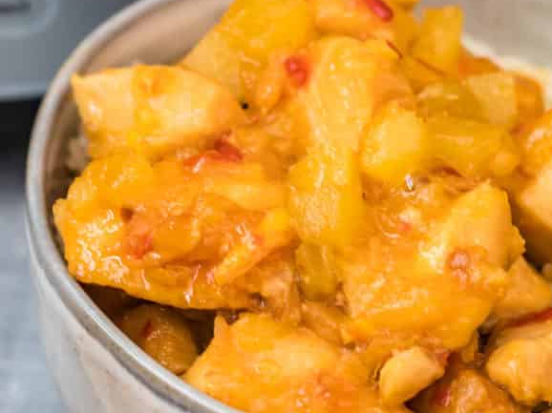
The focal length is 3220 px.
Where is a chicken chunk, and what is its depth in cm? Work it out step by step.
Pixel: (179, 227)
Edges: (54, 222), (294, 231)
Span in the image = sqrt((294 - 54)**2 + (231 - 222)**2) = 240 px
Real span ~ 4.7 cm
Distance from the camera = focal length * real span / span in the image = 3220 * 4.7 / 240 = 63.1 cm
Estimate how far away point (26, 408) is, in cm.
72.7
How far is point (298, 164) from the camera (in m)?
0.640
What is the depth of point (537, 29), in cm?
73.8
